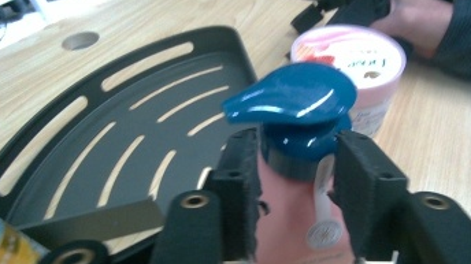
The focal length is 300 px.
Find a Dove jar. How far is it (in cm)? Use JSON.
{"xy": [351, 47], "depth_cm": 25.9}
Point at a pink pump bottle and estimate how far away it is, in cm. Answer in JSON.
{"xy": [290, 237], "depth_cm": 14.7}
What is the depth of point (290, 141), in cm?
10.9
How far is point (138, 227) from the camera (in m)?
0.22
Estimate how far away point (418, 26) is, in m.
0.31
